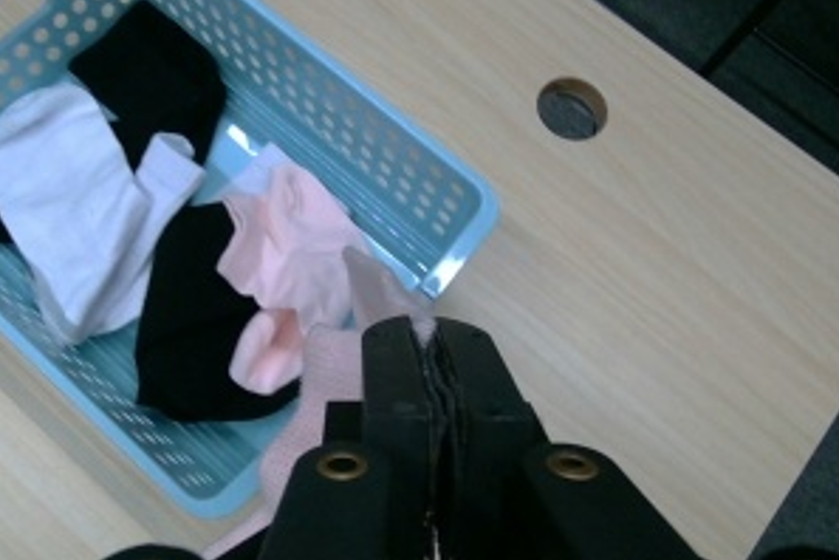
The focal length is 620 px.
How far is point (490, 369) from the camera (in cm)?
9.1
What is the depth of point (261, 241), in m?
0.358
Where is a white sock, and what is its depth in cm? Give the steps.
Pixel: (86, 190)
Edges: (11, 239), (191, 157)
Size in the image = sqrt((191 - 11)^2 + (239 - 157)^2) = 198 px
Physical size: about 11.6 cm
Depth = focal length * physical size / size in the image = 620 * 11.6 / 198 = 36.3 cm
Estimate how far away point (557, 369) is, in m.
0.375
